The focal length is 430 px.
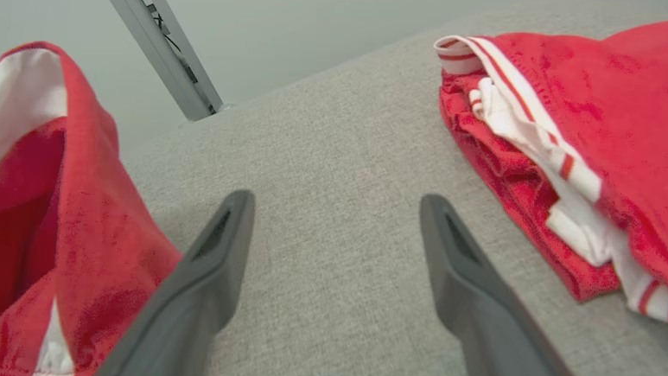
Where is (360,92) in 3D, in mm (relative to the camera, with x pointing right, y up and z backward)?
(19, 71, -314)

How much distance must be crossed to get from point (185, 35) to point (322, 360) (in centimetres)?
57.2

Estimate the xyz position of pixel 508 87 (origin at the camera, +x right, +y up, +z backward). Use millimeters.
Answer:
(84, 49, -203)

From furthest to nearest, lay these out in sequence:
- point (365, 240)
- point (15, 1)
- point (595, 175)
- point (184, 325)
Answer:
point (15, 1) → point (365, 240) → point (595, 175) → point (184, 325)

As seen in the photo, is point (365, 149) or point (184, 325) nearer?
point (184, 325)

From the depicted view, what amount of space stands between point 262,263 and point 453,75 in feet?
0.52

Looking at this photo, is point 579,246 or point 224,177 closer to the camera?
point 579,246

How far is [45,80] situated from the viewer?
16.3 centimetres

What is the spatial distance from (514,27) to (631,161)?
0.673 ft

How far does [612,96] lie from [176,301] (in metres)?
0.20

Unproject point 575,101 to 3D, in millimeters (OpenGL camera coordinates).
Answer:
(110, 40, -190)

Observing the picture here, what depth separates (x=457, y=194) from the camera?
7.89 inches

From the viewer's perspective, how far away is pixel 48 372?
15.0cm

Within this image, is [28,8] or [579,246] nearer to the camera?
[579,246]

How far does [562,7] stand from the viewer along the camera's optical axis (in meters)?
0.33

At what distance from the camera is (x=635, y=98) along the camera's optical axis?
0.589 ft

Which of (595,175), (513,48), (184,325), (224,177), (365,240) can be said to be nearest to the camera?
(184,325)

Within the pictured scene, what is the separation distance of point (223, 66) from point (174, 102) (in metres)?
0.10

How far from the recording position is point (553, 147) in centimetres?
14.6

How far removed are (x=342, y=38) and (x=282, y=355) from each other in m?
0.56

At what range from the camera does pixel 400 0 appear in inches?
24.53

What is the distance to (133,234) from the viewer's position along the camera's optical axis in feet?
0.51

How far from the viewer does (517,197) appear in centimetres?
17.8
